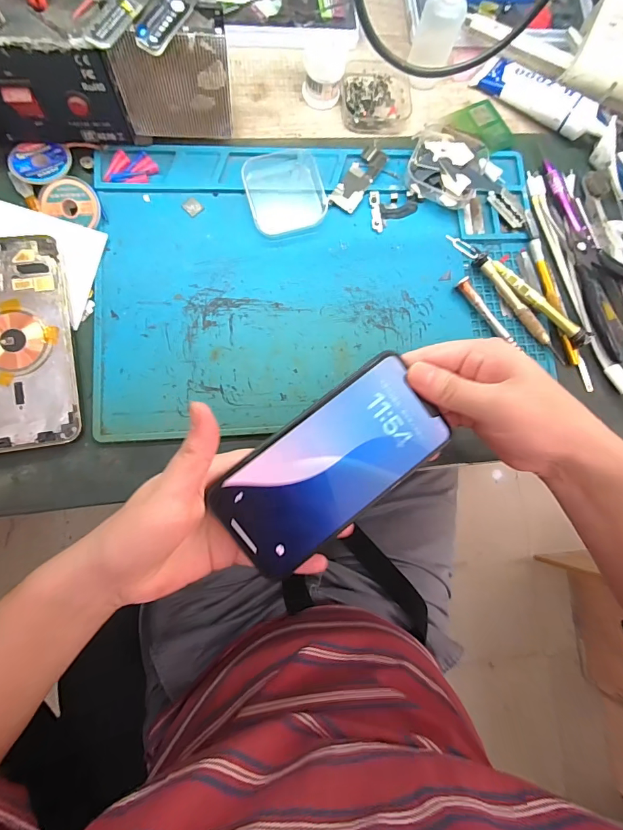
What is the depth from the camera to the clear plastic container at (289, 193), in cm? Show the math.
Edge pixels: (274, 152), (296, 232)
Actual span across the view: about 7.0 cm
Span in pixels = sqrt((296 - 274)^2 + (232 - 152)^2) = 83 px
Focal length: about 400 px
Distance = focal length * actual span / span in pixels = 400 * 7.0 / 83 = 33.7 cm
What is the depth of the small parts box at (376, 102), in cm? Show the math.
Edge pixels: (376, 61), (376, 135)
Actual span across the view: about 6.7 cm
Span in pixels = 135 - 61 = 74 px
Distance = focal length * actual span / span in pixels = 400 * 6.7 / 74 = 36.2 cm
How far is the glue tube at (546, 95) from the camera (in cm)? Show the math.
Edge pixels: (481, 68), (603, 131)
Actual span across the view: about 12.8 cm
Span in pixels = sqrt((603 - 481)^2 + (131 - 68)^2) = 137 px
Distance = focal length * actual span / span in pixels = 400 * 12.8 / 137 = 37.4 cm
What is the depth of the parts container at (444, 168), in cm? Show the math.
Edge pixels: (444, 131), (444, 207)
Actual span across the view: about 6.7 cm
Span in pixels = 207 - 131 = 76 px
Distance = focal length * actual span / span in pixels = 400 * 6.7 / 76 = 35.3 cm
